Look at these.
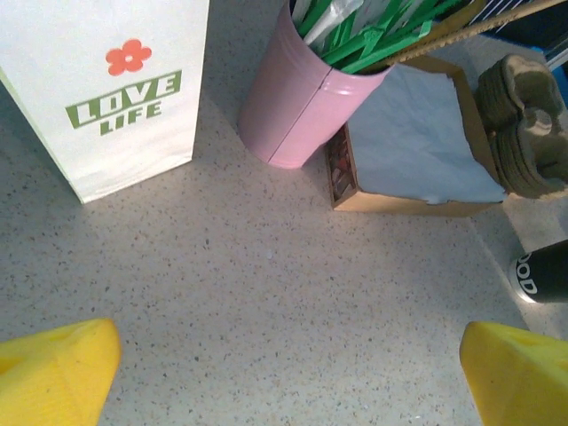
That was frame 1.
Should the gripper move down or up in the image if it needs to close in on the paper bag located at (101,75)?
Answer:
up
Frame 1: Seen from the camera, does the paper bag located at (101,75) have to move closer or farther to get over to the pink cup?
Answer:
farther
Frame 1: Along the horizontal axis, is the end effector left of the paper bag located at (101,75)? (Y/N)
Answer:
N
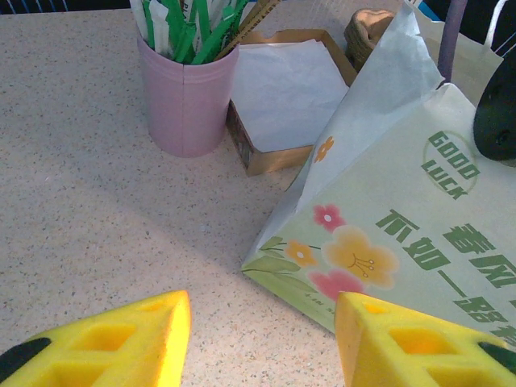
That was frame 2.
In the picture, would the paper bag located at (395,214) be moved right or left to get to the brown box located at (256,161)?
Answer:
left
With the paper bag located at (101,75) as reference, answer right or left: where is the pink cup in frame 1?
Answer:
right
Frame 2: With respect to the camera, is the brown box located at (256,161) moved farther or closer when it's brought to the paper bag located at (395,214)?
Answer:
closer
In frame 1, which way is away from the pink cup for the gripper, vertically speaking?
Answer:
down
